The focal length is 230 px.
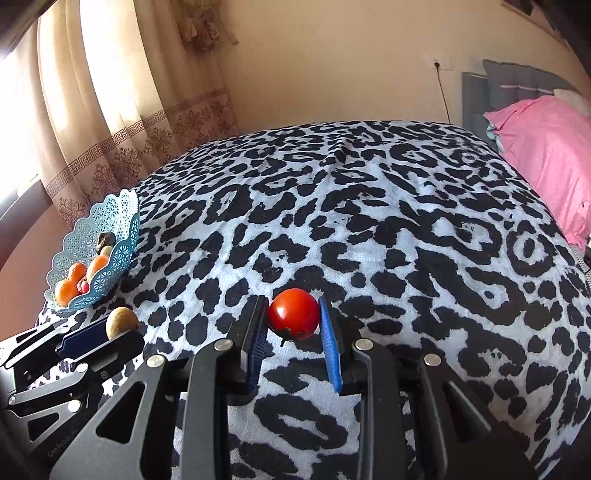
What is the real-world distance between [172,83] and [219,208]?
1.171m

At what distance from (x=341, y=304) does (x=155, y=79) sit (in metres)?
1.252

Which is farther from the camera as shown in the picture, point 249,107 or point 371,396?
point 249,107

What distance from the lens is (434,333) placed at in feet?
0.393

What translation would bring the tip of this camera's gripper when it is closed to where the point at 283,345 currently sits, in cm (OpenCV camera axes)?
(-0.8, 3.2, 1.3)

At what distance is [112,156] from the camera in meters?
0.594

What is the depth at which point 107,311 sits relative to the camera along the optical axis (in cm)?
19.3

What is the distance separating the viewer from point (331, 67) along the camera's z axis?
1.142m

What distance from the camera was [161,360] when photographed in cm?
6.5

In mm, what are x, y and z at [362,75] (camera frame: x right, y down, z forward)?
(451, -1093, 1131)

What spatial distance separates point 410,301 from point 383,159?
0.699ft

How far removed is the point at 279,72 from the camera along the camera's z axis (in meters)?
1.220

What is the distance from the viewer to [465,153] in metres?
0.258

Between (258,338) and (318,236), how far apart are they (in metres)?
0.133

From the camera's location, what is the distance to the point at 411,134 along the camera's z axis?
13.12 inches

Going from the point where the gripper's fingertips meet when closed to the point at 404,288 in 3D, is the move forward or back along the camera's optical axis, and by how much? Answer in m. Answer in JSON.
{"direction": "forward", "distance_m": 0.020}

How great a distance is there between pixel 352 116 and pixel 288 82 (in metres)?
0.503

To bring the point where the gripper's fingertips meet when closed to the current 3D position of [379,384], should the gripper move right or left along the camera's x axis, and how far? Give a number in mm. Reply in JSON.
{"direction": "right", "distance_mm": 26}

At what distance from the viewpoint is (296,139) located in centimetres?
39.7

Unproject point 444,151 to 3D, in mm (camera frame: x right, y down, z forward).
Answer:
(232, -142, 271)

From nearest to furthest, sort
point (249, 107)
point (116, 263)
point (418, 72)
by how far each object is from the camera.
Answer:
point (116, 263)
point (418, 72)
point (249, 107)

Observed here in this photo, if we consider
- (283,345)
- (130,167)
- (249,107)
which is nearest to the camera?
(283,345)

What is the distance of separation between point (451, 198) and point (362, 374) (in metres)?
0.219

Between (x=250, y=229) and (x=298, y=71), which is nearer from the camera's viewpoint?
(x=250, y=229)

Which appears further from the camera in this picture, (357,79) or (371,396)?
(357,79)

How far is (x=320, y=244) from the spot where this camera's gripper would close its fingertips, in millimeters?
82

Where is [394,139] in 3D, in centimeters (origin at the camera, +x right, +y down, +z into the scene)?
(16.9, -17.5, 32.7)
